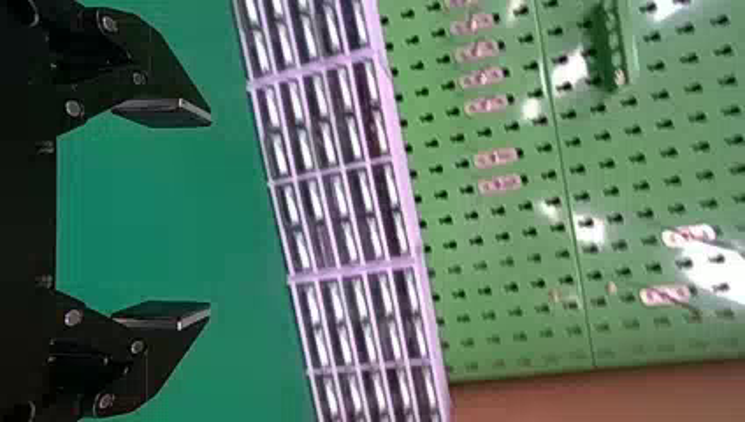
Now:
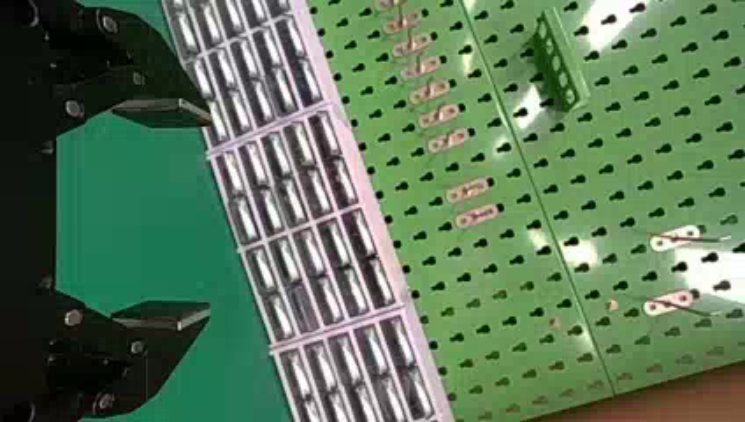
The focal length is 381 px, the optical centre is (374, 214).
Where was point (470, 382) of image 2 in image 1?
[464, 335]
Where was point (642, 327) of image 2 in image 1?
[634, 313]
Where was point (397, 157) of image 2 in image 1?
[432, 113]
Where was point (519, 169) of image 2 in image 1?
[550, 145]
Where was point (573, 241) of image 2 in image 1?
[589, 223]
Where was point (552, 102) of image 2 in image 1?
[599, 81]
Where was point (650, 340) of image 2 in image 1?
[640, 325]
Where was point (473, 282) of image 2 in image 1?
[484, 246]
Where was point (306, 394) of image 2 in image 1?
[316, 324]
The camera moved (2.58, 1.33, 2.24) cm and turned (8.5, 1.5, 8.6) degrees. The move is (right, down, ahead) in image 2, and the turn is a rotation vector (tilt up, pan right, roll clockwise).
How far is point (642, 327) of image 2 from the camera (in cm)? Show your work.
Same point in image 1: (634, 313)
Lens distortion: small
Corrected for the turn = (634, 313) rotated by (-8.5, -1.5, -8.6) degrees = (647, 332)
Disparity in x = 647 − 642 = 5 px, too small to triangulate
Depth by eye ≈ 64.7 cm
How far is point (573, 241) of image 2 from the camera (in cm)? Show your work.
Same point in image 1: (589, 223)
Lens distortion: small
Corrected for the turn = (589, 223) rotated by (-8.5, -1.5, -8.6) degrees = (581, 248)
Disparity in x = 581 − 573 = 8 px, too small to triangulate
Depth by eye ≈ 67.8 cm
